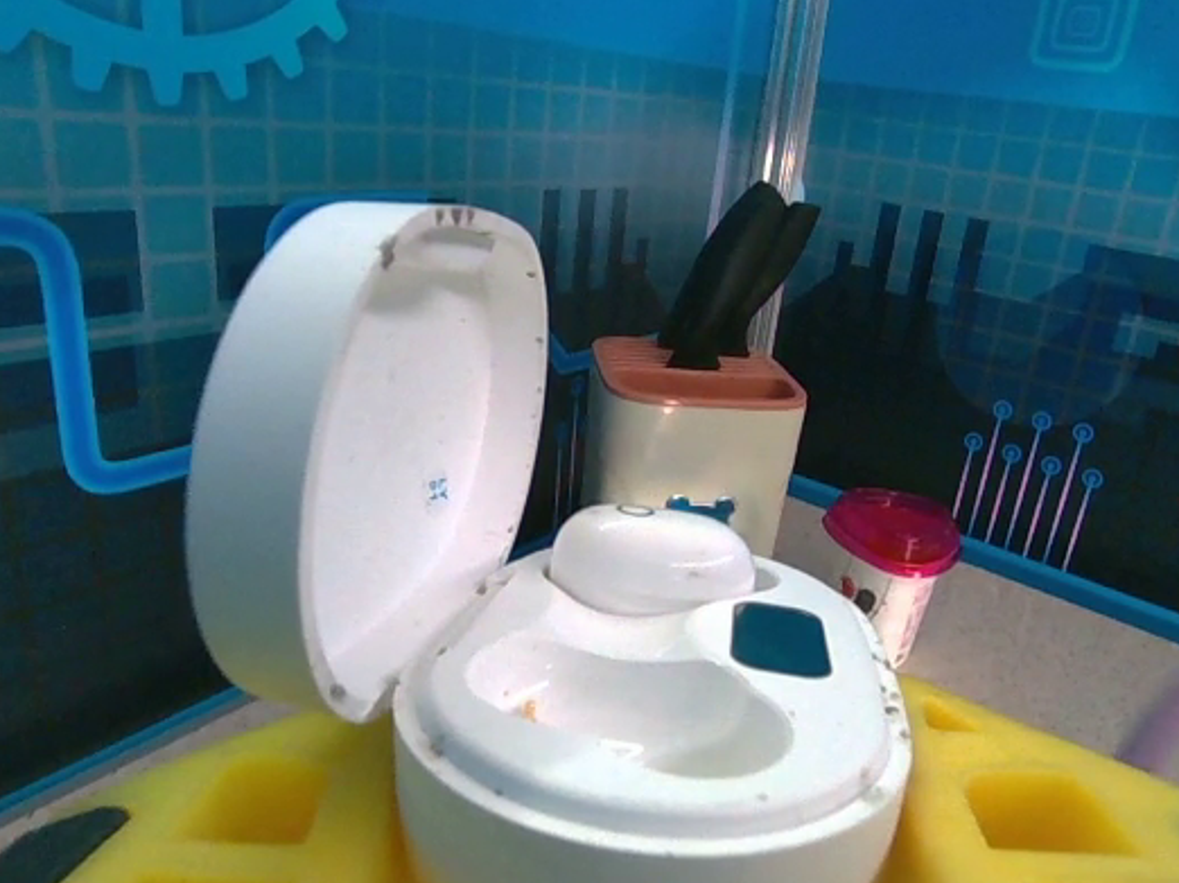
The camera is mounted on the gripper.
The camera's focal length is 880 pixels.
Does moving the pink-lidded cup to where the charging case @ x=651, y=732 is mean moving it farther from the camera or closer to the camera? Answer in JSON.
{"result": "closer"}

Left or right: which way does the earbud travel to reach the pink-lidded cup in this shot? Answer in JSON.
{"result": "right"}

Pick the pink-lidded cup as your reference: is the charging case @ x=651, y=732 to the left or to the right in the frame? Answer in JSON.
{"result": "left"}

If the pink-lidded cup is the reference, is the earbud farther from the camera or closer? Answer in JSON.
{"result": "closer"}

